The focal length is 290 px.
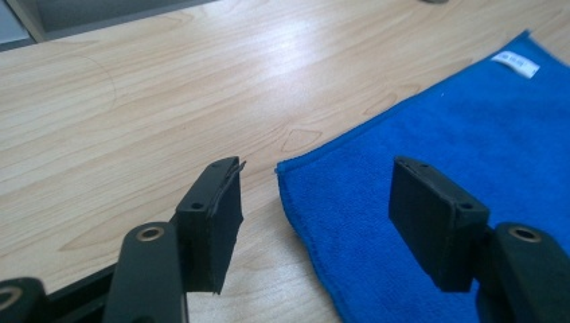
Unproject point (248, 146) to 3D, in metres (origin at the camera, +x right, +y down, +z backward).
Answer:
(-0.023, -0.009, -0.185)

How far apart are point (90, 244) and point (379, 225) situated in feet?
0.490

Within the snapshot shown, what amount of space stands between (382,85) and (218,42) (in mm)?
140

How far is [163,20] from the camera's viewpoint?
0.259 meters

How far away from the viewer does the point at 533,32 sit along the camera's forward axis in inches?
11.52

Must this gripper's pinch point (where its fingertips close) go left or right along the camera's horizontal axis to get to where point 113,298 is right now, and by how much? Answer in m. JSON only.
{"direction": "left", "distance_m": 0.040}

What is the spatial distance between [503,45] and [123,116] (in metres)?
0.337

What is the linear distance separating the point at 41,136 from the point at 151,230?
0.165 metres

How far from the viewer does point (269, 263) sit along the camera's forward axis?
145 mm

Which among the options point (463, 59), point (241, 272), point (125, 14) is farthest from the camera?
point (125, 14)

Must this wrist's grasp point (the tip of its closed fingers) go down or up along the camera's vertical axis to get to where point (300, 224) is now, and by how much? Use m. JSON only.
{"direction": "down", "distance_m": 0.027}

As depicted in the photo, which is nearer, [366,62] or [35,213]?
[35,213]

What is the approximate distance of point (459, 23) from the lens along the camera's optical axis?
0.961 ft

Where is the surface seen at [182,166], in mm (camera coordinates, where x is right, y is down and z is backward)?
(-61, 3, -173)

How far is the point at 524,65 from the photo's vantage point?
0.252 m

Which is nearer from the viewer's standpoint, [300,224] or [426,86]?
[300,224]

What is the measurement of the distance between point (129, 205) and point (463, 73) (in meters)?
0.268

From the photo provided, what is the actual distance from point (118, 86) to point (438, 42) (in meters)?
0.277

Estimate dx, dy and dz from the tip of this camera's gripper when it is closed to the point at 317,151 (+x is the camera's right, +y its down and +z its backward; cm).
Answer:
(1.1, -1.3, -7.1)

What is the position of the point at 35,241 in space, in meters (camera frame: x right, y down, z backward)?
(-0.123, 0.040, -0.142)

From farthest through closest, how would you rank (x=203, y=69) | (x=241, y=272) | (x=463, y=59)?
(x=463, y=59), (x=203, y=69), (x=241, y=272)

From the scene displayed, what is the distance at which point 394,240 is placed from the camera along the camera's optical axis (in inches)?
6.08

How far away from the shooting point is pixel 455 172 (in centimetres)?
18.3

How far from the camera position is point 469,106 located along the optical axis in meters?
0.219

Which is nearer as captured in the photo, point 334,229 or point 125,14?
point 334,229

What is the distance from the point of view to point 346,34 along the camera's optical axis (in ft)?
0.875

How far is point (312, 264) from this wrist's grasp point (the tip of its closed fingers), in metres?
0.056
